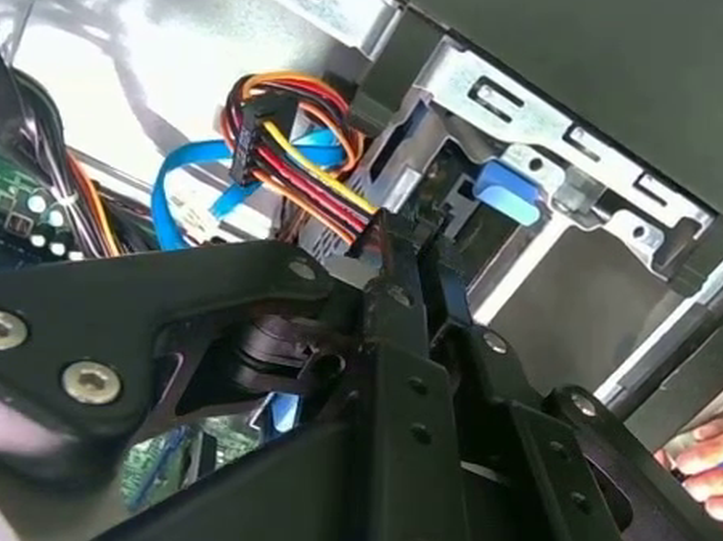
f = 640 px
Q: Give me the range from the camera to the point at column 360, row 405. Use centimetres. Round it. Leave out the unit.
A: 9
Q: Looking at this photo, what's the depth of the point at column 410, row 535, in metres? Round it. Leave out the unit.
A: 0.07
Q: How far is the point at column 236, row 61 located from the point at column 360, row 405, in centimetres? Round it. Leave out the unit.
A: 24
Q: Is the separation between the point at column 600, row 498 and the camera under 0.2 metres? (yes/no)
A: Yes.
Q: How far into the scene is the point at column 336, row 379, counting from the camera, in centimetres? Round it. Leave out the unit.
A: 12
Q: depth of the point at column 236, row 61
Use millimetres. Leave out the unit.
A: 292
